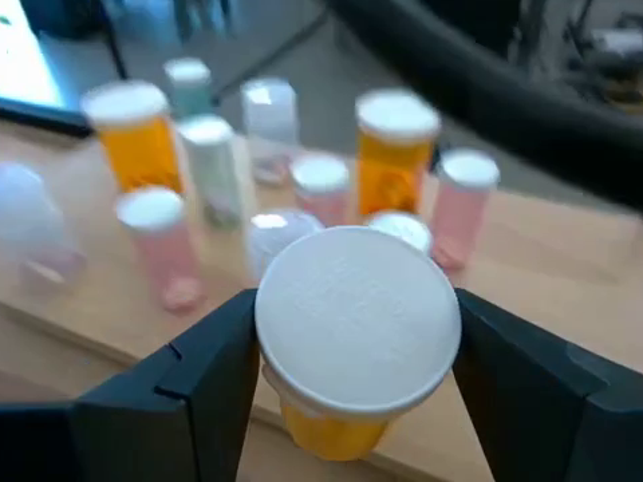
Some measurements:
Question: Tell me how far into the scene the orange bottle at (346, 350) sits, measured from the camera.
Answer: Around 8.6 cm

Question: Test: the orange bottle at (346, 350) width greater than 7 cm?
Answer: No

